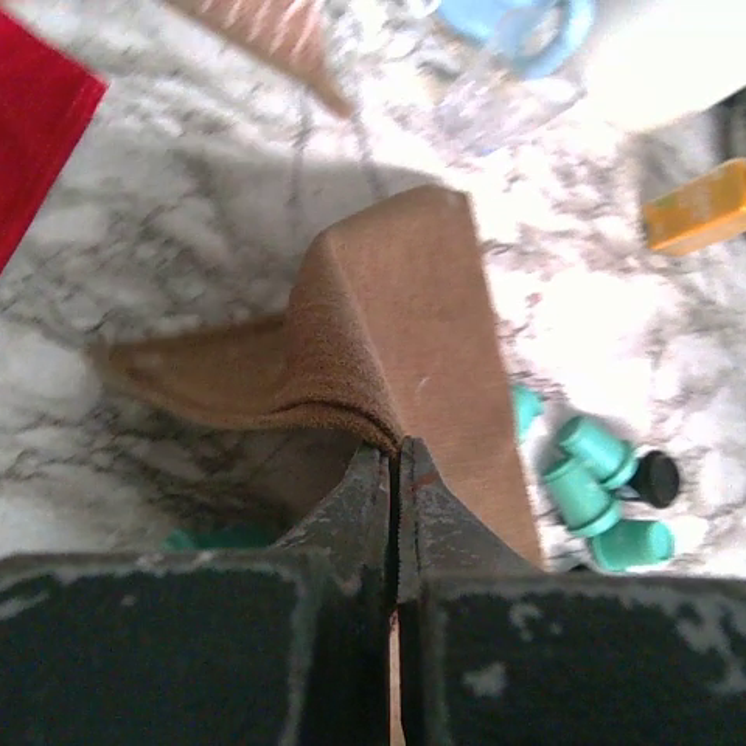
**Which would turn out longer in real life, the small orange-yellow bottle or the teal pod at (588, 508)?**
The small orange-yellow bottle

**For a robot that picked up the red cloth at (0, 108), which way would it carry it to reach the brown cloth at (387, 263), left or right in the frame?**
Right

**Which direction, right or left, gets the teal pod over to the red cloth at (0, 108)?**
Left

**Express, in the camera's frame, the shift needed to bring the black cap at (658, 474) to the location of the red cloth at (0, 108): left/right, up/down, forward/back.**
Left by 0.325 meters, up by 0.174 meters and back by 0.117 meters

